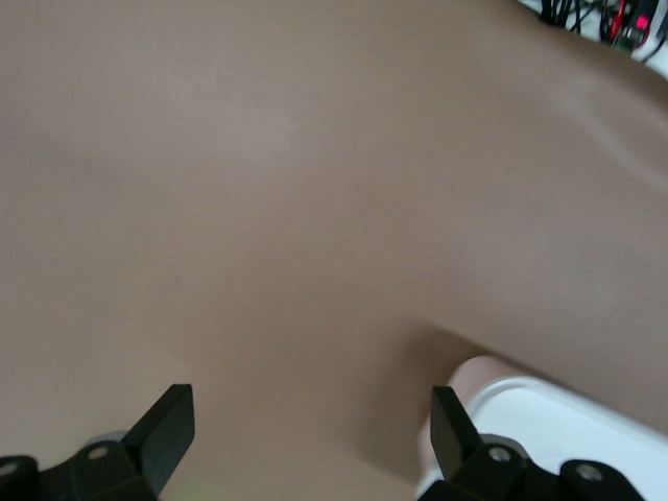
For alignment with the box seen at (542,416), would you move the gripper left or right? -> right
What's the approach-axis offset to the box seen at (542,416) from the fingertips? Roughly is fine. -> 302 millimeters
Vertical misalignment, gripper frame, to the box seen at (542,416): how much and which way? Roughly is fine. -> down by 158 millimeters
